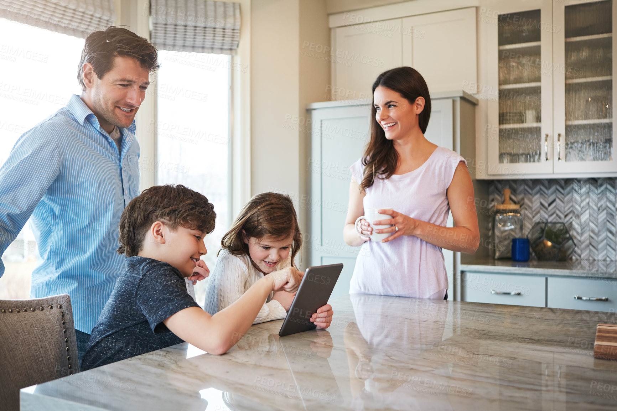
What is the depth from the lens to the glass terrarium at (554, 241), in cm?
319.3
